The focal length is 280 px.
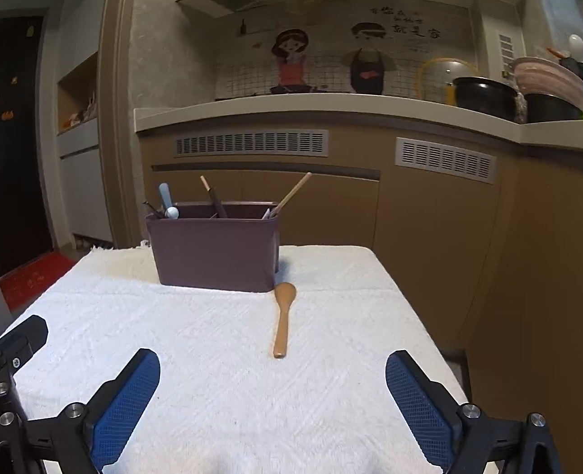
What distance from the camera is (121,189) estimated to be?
38.53 inches

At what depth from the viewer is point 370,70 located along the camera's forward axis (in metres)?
1.128

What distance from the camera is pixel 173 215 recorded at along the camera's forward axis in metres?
0.401

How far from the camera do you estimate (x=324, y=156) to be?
0.793m

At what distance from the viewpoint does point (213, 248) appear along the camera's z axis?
0.357 m

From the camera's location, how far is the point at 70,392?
178mm

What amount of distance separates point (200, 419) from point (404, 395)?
17.8 cm

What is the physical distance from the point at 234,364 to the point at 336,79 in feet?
4.419

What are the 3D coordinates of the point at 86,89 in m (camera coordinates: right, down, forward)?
(-1.653, -1.317, 1.617)

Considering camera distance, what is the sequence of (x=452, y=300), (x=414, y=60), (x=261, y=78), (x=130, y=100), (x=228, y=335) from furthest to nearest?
(x=261, y=78), (x=414, y=60), (x=130, y=100), (x=452, y=300), (x=228, y=335)

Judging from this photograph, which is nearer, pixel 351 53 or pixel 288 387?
pixel 288 387

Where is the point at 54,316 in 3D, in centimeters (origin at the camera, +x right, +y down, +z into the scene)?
(-34.7, 10.5, 28.4)

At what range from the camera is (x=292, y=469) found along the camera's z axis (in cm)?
14.7

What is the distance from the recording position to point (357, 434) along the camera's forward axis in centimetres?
17.6

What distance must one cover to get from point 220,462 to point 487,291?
2.896 feet

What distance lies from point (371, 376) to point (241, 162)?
31.45 inches

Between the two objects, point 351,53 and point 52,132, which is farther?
point 52,132

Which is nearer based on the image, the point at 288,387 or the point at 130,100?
the point at 288,387

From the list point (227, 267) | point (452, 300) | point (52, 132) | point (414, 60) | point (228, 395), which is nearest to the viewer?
point (228, 395)

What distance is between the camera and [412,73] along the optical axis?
41.68 inches

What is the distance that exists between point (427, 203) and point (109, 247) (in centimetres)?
193.8

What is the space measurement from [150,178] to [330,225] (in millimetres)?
781

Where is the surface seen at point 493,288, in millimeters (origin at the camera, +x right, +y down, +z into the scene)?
(628, 136, 684)
